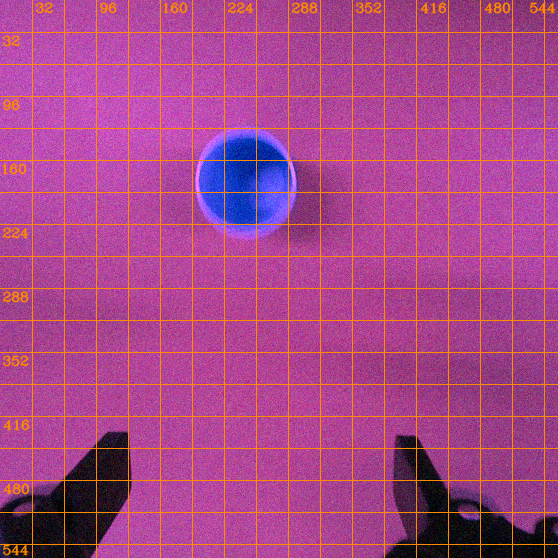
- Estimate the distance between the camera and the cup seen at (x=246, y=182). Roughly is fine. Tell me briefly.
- Its depth is about 44cm.
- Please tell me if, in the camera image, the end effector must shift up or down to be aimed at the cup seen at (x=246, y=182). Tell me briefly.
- Go up.
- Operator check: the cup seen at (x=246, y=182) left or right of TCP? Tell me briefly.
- My answer: left.
